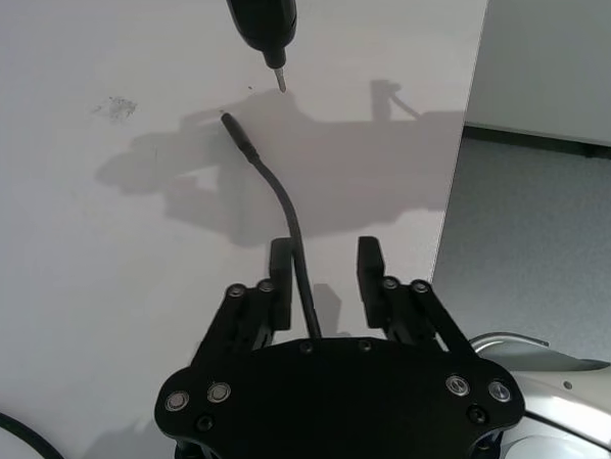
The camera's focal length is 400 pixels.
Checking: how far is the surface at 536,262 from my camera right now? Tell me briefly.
The range from the camera to the surface at 536,262 is 98.6 centimeters.

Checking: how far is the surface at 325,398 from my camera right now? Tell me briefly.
The range from the camera to the surface at 325,398 is 10.0 centimeters.

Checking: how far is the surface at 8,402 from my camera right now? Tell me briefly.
The range from the camera to the surface at 8,402 is 18.0 centimeters.

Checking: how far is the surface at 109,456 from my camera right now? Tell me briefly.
The range from the camera to the surface at 109,456 is 16.8 centimeters.

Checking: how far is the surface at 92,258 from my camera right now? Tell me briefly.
The range from the camera to the surface at 92,258 is 20.7 centimeters.

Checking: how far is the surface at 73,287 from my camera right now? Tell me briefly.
The range from the camera to the surface at 73,287 is 20.1 centimeters.

